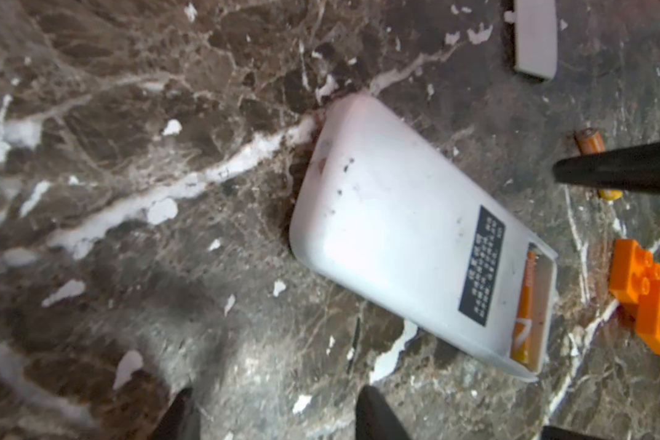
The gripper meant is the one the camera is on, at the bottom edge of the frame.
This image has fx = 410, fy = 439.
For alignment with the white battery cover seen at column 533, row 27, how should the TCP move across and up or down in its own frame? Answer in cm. right by 13.3 centimetres; up by 5.6 centimetres
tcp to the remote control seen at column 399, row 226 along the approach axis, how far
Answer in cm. 4.5 centimetres
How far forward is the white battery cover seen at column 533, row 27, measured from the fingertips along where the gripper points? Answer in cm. 15.3 centimetres
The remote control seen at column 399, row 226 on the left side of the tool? no
